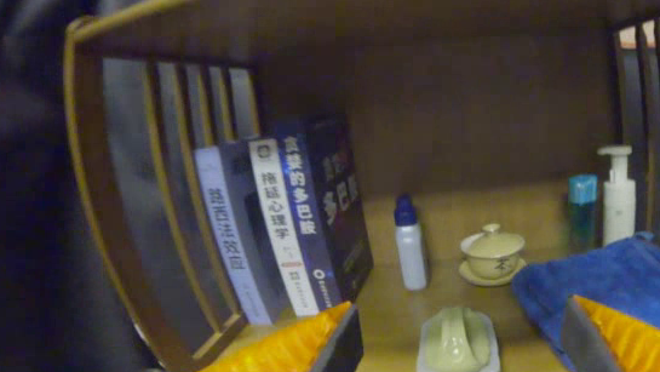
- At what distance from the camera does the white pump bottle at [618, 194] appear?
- about 39.6 centimeters
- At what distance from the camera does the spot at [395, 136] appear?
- about 55.5 centimeters
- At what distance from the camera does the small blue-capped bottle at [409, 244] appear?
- about 47.8 centimeters
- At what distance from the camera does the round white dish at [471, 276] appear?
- about 47.6 centimeters
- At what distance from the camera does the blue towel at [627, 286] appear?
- about 29.1 centimeters
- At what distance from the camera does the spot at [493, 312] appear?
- about 40.7 centimeters
